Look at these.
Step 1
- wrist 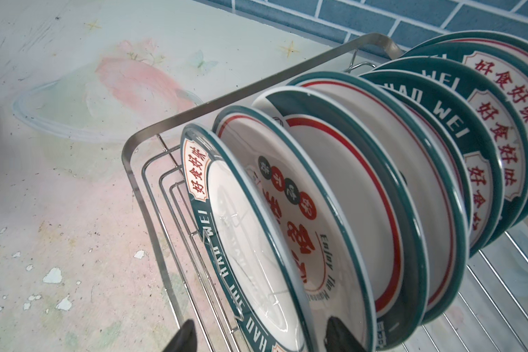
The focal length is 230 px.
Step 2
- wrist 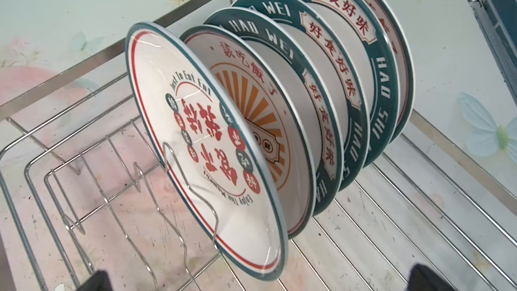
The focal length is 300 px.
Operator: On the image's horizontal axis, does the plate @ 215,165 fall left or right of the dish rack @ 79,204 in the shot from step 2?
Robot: right
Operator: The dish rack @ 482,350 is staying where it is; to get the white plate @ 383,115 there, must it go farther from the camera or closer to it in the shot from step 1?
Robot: farther
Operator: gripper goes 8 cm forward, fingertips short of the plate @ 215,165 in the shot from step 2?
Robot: yes
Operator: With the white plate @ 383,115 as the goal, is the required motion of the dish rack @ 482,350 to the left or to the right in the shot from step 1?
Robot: left
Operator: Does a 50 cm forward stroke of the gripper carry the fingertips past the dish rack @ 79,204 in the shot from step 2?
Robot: yes
